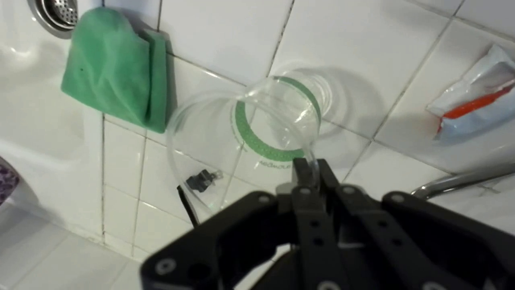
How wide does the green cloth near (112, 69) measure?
10.2 cm.
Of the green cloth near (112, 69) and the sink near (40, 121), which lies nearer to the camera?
The green cloth.
